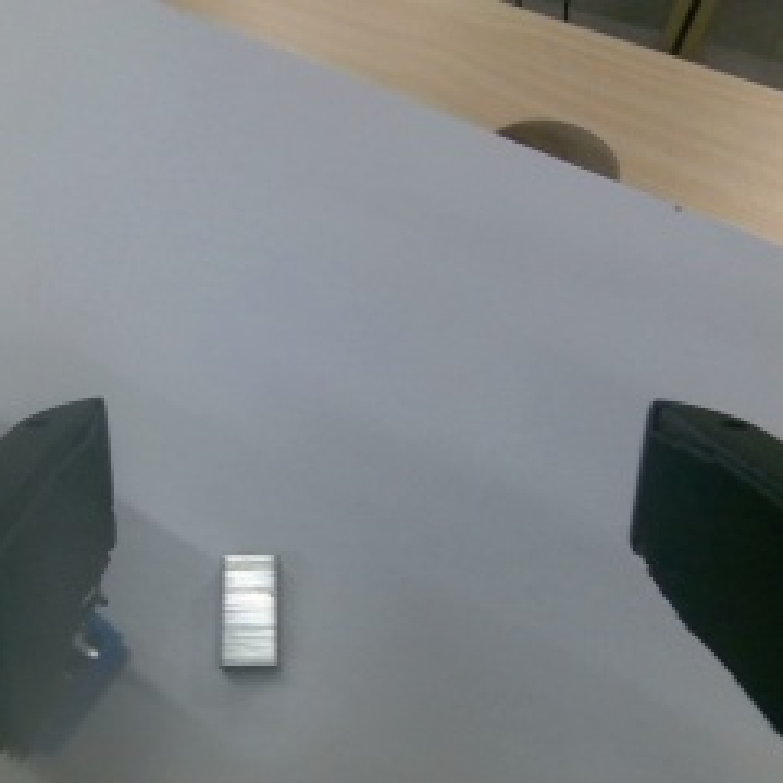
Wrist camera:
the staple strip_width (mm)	12
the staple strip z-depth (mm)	158
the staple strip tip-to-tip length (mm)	24
